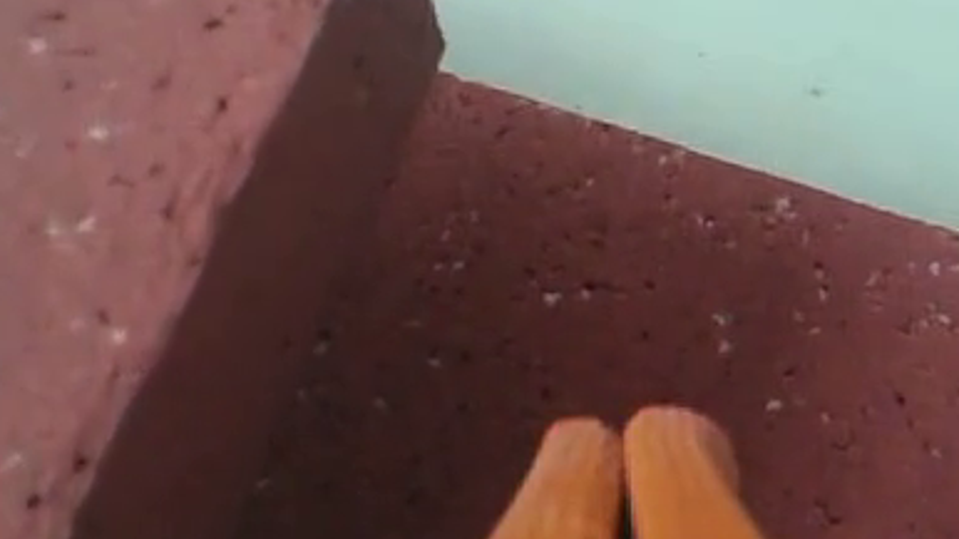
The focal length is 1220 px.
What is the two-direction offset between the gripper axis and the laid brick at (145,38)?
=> left: 0.047 metres, up: 0.043 metres
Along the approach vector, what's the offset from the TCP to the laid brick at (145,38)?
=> 0.016 metres
